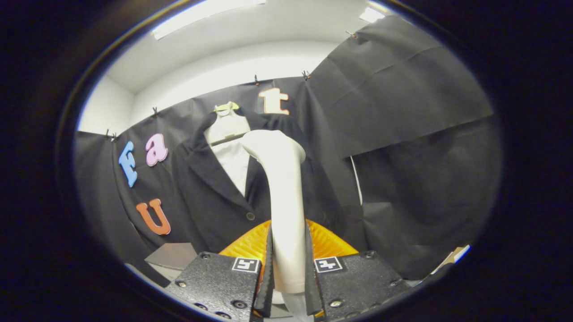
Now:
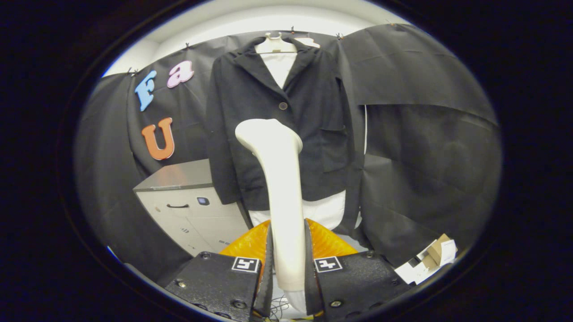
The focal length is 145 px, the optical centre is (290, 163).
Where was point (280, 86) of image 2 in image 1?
[242, 194]
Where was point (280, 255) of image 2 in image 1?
moved
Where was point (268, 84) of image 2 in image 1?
[227, 196]
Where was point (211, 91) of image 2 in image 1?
[178, 200]
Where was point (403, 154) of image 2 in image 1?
[401, 196]
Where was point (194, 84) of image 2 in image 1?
[169, 164]
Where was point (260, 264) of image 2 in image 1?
on the gripper
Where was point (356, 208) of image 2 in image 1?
hidden
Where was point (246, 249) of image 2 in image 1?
on the gripper
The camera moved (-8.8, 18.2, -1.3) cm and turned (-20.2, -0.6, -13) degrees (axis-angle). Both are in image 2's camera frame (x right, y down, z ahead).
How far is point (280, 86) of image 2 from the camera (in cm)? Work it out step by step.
In image 1: (242, 194)
Lens distortion: too large to triangulate
Depth ~ 35.5 cm
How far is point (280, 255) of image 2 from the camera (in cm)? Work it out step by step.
In image 1: it moved, so can't triangulate
Depth ~ 9.2 cm
